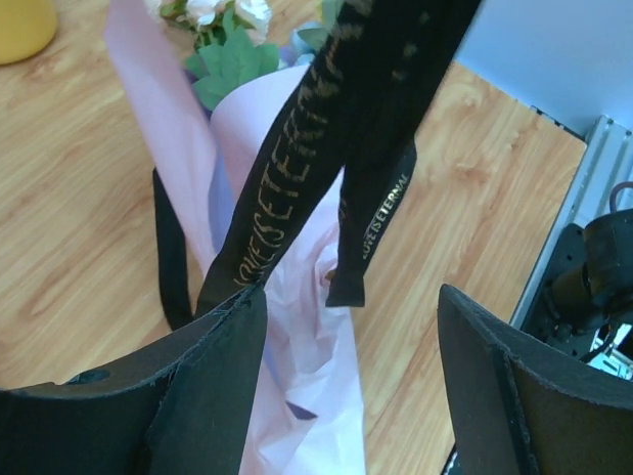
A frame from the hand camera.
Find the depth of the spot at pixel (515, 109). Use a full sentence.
The distance between the lens and the spot at pixel (515, 109) is 572 millimetres.
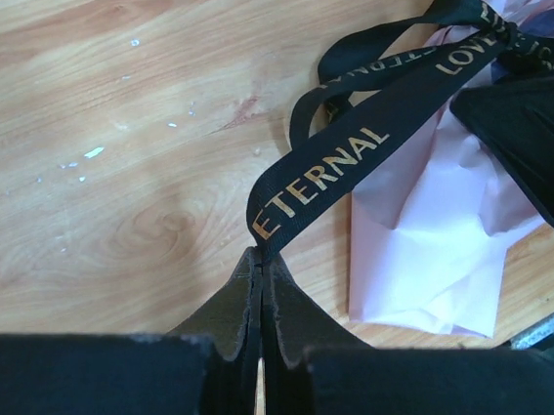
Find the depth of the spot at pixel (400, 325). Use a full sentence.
The distance between the lens and the spot at pixel (400, 325) is 235 millimetres.
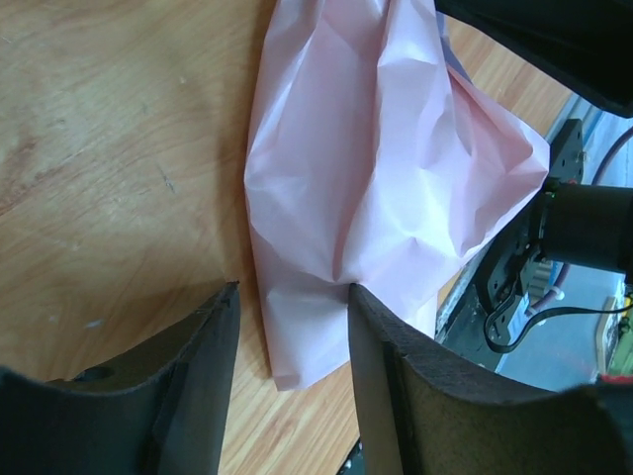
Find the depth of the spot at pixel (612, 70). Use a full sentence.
The distance between the lens and the spot at pixel (612, 70) is 117 millimetres.
